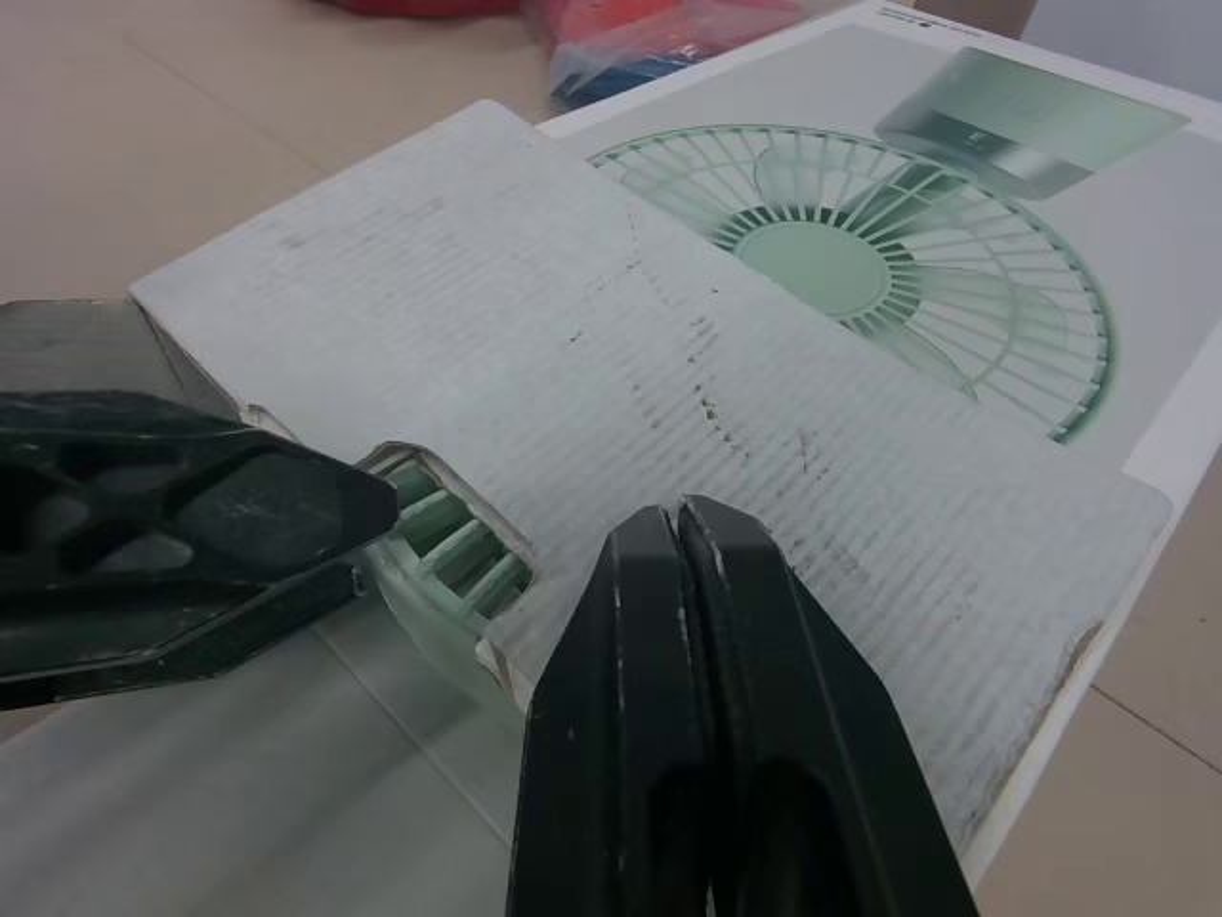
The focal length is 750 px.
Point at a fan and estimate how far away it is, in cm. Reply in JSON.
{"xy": [930, 266], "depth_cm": 14.5}
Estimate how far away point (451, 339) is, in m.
0.12
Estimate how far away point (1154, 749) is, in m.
0.17
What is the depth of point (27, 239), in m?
0.28
